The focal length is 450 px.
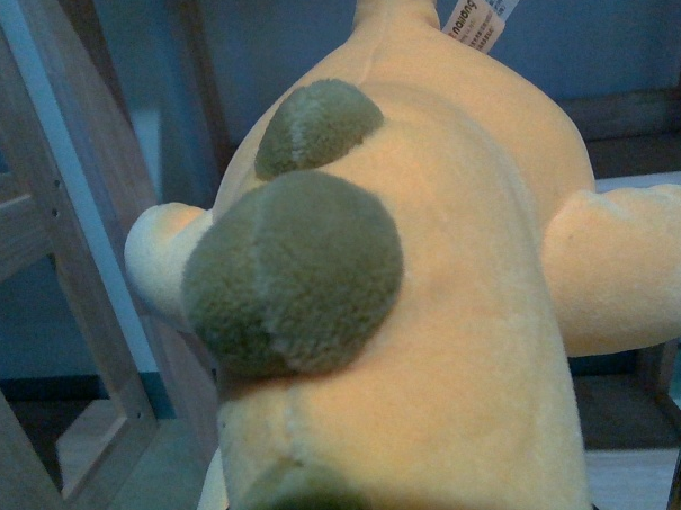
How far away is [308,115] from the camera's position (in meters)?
0.072

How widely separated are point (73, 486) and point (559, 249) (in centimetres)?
80.2

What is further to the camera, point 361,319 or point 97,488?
point 97,488

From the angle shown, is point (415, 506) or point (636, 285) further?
point (636, 285)

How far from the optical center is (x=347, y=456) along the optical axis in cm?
6.1

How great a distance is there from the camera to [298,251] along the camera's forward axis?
6.2 centimetres

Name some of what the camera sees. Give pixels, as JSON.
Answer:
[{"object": "orange-yellow plush animal", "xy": [459, 325]}]

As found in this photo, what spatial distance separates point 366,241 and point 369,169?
0.043ft

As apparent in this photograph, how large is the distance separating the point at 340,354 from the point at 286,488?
0.065ft

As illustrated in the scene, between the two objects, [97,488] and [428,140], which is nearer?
[428,140]

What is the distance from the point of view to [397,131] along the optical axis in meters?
0.077

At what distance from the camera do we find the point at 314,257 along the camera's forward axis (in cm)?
6.2

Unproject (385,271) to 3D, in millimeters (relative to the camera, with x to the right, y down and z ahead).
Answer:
(7, 3, 67)

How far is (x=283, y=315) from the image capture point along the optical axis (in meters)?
0.059

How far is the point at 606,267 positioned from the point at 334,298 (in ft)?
0.255

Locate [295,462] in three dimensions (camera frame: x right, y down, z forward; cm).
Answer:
(-0.6, 2.9, 6.3)

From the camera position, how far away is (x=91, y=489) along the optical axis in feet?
2.243

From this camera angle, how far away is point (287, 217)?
0.207 ft
